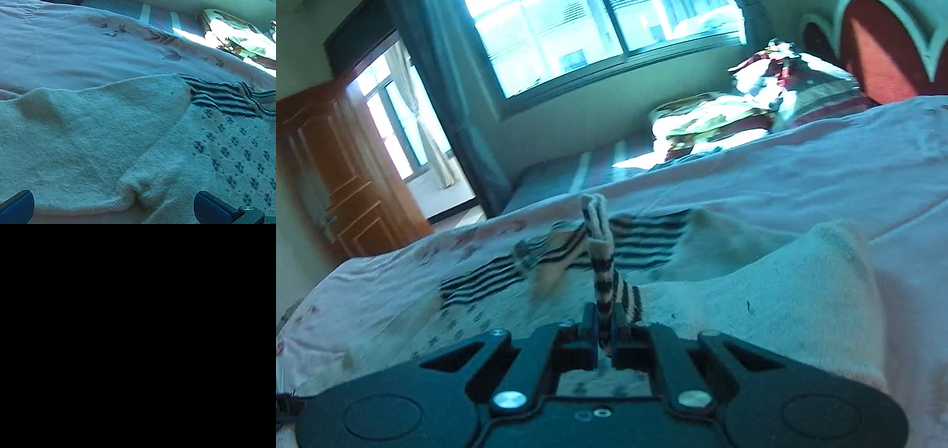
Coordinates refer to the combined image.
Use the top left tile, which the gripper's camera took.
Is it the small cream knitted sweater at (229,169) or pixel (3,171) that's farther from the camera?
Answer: Of the two, the small cream knitted sweater at (229,169) and pixel (3,171), the farther is the small cream knitted sweater at (229,169).
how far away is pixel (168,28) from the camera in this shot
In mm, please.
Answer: Pixel (168,28) is at a depth of 1401mm.
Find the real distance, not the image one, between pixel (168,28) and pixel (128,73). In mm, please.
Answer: Taking depth into account, pixel (168,28) and pixel (128,73) are 1170mm apart.
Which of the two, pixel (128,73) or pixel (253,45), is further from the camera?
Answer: Looking at pixel (128,73) and pixel (253,45), the one further back is pixel (253,45).
